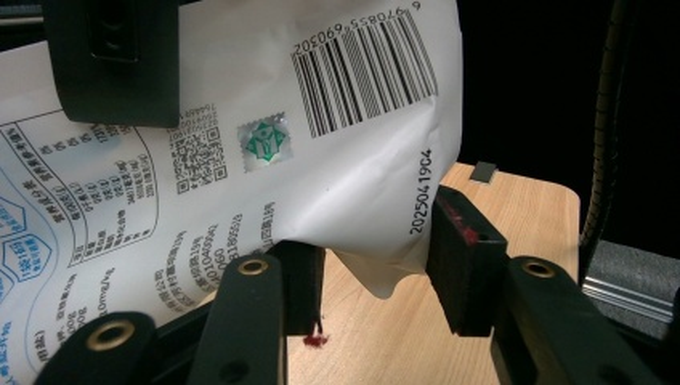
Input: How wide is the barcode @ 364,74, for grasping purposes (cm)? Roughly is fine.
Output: 2 cm
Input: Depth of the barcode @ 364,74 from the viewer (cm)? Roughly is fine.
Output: 8 cm
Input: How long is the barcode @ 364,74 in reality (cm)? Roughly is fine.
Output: 3 cm
